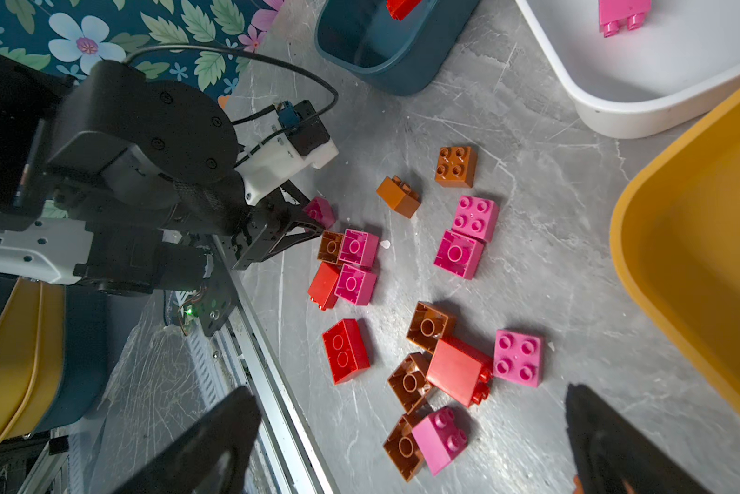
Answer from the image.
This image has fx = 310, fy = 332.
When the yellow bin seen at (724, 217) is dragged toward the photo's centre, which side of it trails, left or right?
Right.
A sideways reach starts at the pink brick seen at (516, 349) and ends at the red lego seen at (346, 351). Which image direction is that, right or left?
Left.
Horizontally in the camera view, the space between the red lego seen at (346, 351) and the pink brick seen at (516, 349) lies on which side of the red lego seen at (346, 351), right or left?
Right.
